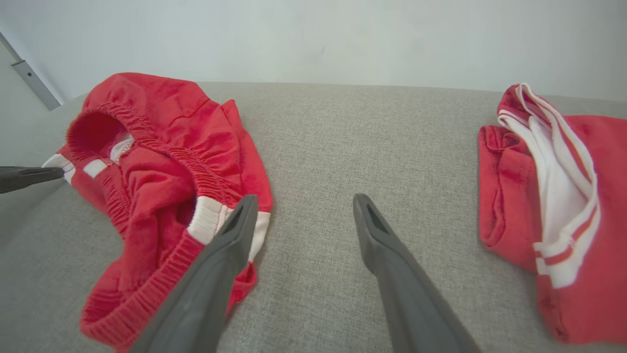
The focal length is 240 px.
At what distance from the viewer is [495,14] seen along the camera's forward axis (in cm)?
35.4

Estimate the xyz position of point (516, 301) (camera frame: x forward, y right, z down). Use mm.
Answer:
(113, 100, 62)

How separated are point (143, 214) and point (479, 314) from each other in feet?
0.561

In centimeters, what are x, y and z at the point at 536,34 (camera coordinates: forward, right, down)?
(35.1, 34.7, -21.8)

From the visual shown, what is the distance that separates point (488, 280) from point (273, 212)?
128 mm

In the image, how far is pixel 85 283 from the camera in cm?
14.7

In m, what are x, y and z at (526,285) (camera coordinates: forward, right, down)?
(0.117, 0.109, 0.056)

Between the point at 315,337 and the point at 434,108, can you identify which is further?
the point at 434,108

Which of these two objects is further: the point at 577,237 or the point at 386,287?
the point at 577,237

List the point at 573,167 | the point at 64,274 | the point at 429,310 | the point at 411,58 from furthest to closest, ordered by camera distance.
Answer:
the point at 411,58 > the point at 64,274 > the point at 573,167 > the point at 429,310

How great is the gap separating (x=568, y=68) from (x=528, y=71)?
0.184 ft

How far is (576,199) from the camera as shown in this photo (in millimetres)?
120

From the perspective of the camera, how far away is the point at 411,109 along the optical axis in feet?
0.829

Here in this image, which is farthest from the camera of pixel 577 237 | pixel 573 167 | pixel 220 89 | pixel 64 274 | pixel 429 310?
pixel 220 89

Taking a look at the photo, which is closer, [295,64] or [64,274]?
[64,274]

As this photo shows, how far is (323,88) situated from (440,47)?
0.785 feet

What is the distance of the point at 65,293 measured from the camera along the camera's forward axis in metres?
0.145

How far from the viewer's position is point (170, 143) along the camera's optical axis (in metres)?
0.163

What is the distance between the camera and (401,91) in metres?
0.300

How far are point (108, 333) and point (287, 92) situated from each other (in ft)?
0.953

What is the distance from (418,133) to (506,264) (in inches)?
4.84

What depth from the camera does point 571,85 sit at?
376mm

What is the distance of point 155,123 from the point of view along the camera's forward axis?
0.173 meters
